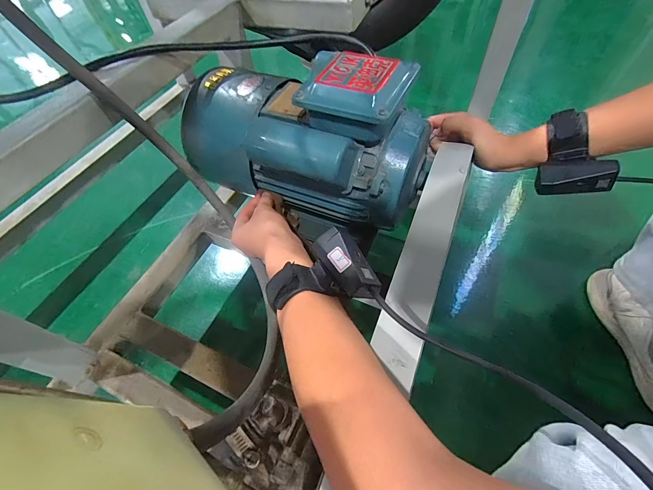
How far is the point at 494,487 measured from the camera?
14.1 cm

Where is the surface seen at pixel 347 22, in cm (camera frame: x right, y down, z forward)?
(2.9, -30.8, 43.6)

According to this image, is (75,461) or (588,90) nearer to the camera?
(75,461)

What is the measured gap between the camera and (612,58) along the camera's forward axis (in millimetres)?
1345

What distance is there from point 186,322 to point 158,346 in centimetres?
18.2

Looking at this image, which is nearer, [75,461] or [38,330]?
[75,461]

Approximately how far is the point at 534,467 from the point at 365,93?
0.305m

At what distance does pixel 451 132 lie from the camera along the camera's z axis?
1.300ft

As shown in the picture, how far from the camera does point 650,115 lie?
1.004 feet

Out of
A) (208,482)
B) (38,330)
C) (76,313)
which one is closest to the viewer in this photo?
(208,482)

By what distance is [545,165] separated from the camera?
348mm

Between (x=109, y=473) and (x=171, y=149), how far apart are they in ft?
1.210

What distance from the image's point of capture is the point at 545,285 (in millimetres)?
616

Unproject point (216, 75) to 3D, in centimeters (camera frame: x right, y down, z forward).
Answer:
(-14.7, -22.6, 42.0)

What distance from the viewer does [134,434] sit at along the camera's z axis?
0.117 m

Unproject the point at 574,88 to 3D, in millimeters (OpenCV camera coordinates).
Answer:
(1086, -684, 1381)

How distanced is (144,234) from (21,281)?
26.0cm

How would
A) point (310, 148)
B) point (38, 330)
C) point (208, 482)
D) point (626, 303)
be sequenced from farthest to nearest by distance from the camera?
1. point (626, 303)
2. point (38, 330)
3. point (310, 148)
4. point (208, 482)

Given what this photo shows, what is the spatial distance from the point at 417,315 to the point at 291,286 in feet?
0.360

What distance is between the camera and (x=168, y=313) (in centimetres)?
63.2

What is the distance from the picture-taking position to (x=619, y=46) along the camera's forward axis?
4.332ft

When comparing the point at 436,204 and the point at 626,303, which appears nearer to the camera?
the point at 436,204
